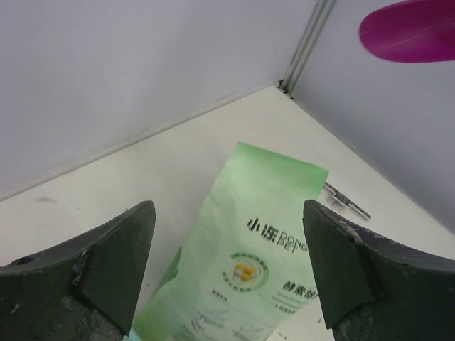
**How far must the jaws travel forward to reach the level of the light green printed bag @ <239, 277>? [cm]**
roughly 1.4 cm

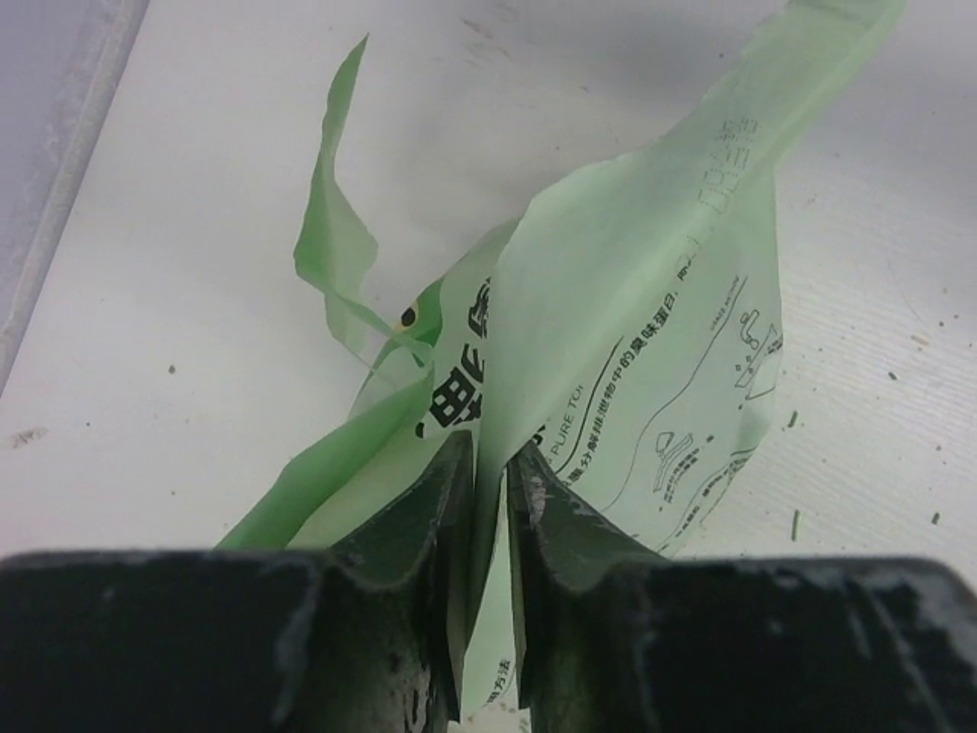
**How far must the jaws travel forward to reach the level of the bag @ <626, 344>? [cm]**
roughly 2.5 cm

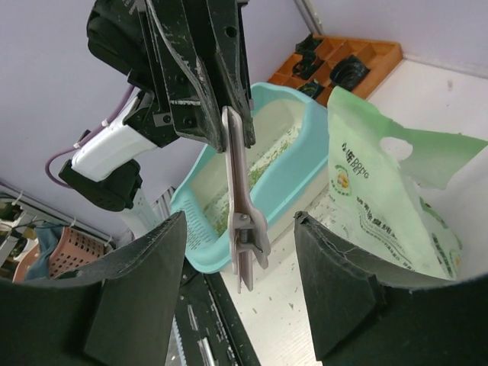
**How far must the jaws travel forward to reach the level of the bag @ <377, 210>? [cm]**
roughly 11.9 cm

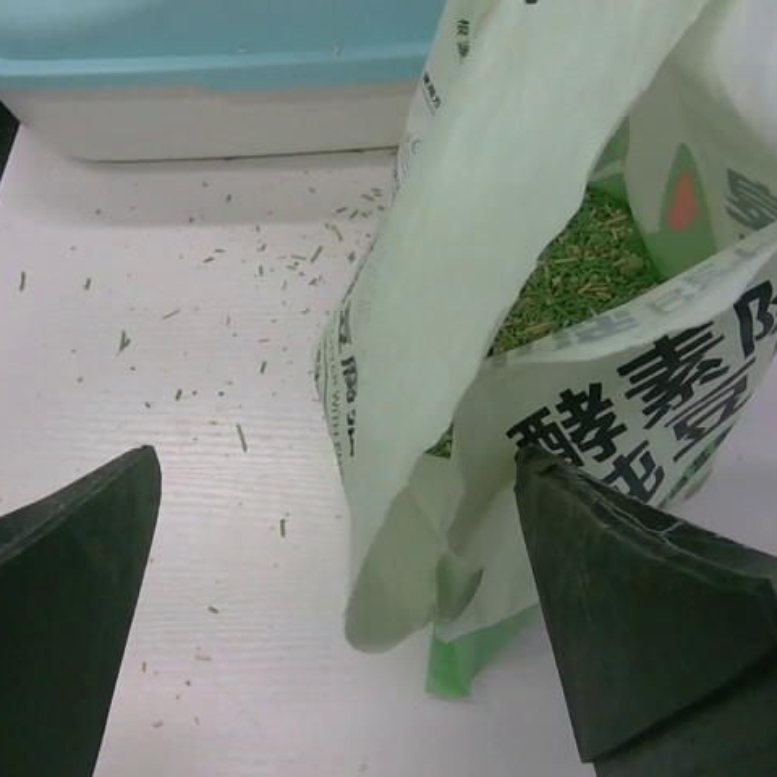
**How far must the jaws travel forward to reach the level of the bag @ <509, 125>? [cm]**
roughly 3.0 cm

